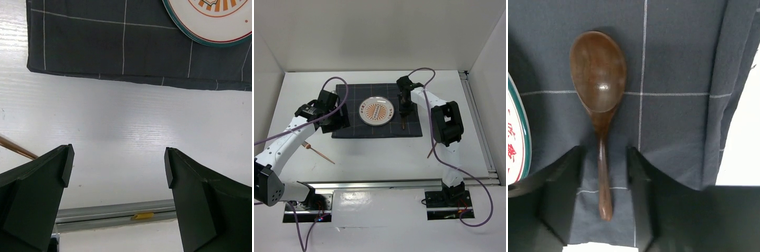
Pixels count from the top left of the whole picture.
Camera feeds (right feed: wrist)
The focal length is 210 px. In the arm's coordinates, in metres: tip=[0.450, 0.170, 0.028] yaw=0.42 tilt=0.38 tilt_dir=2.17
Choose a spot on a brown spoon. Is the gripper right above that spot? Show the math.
Brown spoon: pixel (600, 100)
Where the gripper would land: (604, 150)
Error right in the picture ~ -0.001 m
Error up in the picture ~ 0.042 m
Picture right, in the arm's axes = (cos(yaw), sin(yaw)) = (cos(0.42), sin(0.42)) = (0.913, 0.408)
Picture up, in the arm's axes = (-sin(yaw), cos(yaw)) = (-0.408, 0.913)
Move = error right * picture right + error up * picture up = -0.001 * (0.913, 0.408) + 0.042 * (-0.408, 0.913) = (-0.018, 0.038) m
Goal = tip + move = (0.450, 0.170) + (-0.018, 0.038) = (0.432, 0.208) m
Length of the move = sqrt((-0.018)**2 + 0.038**2) = 0.042 m
Lined up (within 0.02 m)? 0.042 >= 0.02, so no
